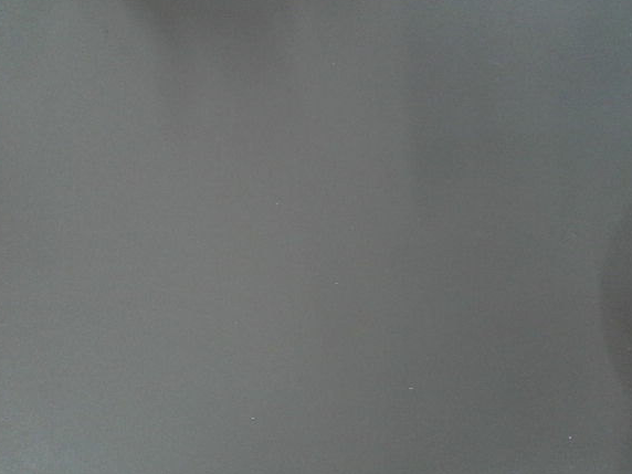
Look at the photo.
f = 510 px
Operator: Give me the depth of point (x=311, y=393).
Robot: Somewhere near 35.9 centimeters.
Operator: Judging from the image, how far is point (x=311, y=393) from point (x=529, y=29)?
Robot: Roughly 30.6 centimeters in a straight line.
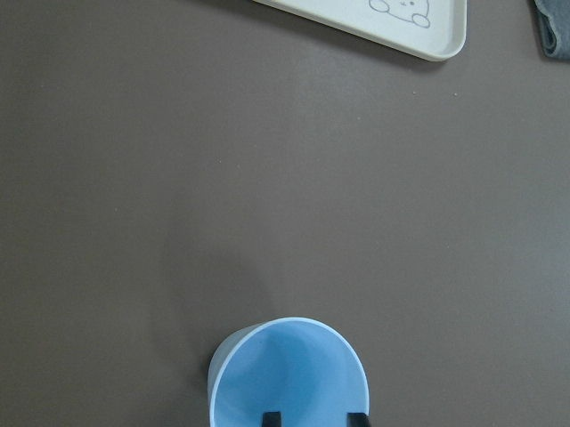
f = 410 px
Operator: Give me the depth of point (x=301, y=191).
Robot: Somewhere near 30.0 centimeters.
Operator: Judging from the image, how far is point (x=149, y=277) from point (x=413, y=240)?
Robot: Roughly 19.6 centimeters in a straight line.
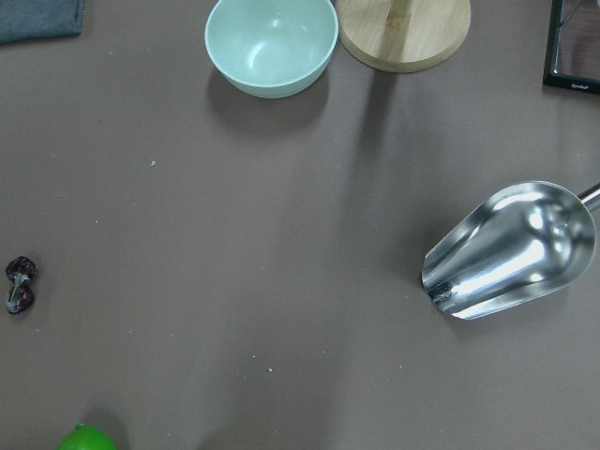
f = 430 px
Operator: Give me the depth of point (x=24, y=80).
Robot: Somewhere near 51.1 centimeters.
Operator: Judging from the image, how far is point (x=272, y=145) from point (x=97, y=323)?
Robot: Roughly 25.0 centimeters in a straight line.
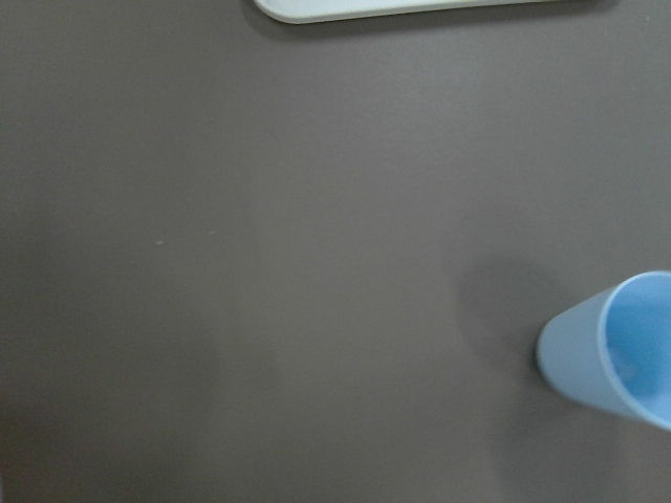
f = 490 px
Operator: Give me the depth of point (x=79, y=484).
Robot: Somewhere near 27.0 centimeters.
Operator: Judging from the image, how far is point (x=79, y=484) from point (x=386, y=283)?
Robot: Roughly 21.1 centimeters in a straight line.
